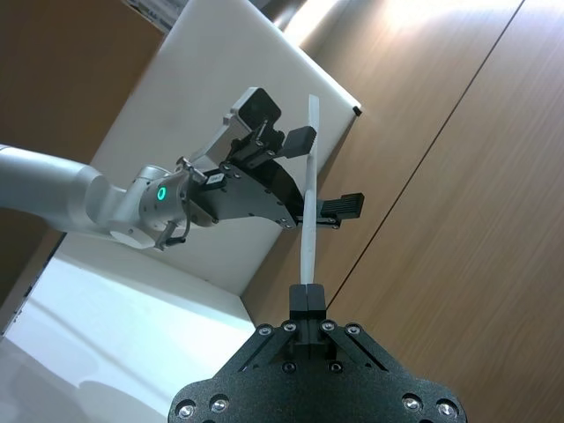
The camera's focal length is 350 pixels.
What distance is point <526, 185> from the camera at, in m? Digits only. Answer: 0.50
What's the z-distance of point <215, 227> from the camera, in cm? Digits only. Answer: 90
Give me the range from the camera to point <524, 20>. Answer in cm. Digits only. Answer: 63
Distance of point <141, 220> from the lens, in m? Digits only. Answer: 0.36
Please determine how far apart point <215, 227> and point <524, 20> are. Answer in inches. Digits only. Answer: 31
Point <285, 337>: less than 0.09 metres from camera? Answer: no
